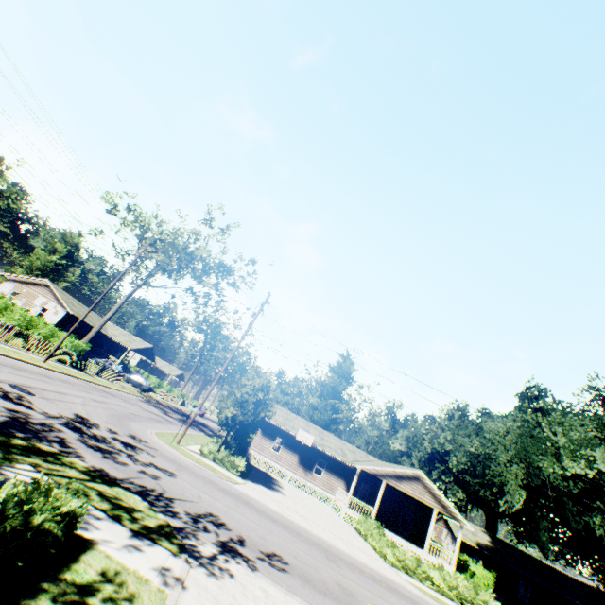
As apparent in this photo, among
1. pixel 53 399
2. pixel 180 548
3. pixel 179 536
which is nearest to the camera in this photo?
pixel 180 548

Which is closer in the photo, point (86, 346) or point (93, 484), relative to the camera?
point (93, 484)

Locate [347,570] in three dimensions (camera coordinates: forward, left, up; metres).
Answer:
(12.85, -1.91, -11.39)

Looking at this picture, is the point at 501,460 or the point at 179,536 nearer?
the point at 179,536

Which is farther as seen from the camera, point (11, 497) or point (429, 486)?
point (429, 486)

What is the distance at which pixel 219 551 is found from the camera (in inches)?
320

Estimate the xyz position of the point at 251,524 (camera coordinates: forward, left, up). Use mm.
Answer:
(11945, 1997, -8754)

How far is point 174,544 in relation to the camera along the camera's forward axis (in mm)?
7020

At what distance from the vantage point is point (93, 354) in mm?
48219

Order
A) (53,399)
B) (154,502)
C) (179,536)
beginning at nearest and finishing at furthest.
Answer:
(179,536)
(154,502)
(53,399)

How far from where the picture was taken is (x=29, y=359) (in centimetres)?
1978

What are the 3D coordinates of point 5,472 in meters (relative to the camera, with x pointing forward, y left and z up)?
(6.20, 6.09, -3.48)

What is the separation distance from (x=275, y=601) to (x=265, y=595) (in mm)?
280

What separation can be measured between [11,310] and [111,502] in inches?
1236

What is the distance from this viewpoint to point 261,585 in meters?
7.52

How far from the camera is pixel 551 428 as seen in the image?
27922mm

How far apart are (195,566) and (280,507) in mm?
12505

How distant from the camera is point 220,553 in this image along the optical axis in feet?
26.3

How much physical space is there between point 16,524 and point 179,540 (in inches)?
172

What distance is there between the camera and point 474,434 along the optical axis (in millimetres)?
57312

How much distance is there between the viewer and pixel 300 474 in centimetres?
3162

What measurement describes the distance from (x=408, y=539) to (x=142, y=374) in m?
49.9

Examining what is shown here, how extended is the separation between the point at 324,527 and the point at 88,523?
17725 mm
